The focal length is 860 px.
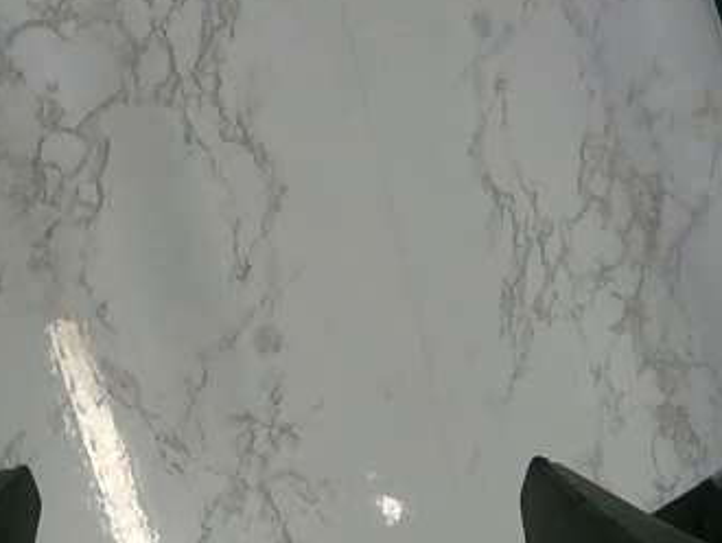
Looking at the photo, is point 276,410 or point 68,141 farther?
point 276,410

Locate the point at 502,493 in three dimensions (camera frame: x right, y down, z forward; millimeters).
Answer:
(70, 111, 428)

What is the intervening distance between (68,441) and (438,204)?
0.20 metres

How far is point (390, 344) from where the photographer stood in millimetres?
393

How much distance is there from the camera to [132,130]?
328 mm

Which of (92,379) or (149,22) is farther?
(149,22)

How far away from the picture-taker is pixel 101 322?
0.31 meters

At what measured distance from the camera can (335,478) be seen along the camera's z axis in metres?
0.37

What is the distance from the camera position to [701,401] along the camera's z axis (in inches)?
20.78

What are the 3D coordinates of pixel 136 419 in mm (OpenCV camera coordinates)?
(-86, 56, 319)

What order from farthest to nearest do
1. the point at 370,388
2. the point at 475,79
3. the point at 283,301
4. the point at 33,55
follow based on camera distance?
the point at 475,79, the point at 370,388, the point at 283,301, the point at 33,55

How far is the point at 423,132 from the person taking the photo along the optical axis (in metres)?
0.41

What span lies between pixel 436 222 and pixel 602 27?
16.2 cm

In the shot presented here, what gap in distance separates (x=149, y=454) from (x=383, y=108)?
186mm

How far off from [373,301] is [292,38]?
4.62 inches

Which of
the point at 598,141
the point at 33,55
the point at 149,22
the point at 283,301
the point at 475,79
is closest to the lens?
the point at 33,55

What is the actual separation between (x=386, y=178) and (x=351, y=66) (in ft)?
0.17

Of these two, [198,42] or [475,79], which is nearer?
[198,42]

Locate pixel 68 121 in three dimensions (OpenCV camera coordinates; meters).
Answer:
(-0.107, -0.055, 0.314)

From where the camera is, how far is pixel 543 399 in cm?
44.9

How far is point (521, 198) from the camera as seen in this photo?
1.468 ft

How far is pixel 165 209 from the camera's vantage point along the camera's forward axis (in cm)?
33.3

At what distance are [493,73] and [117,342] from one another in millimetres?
233
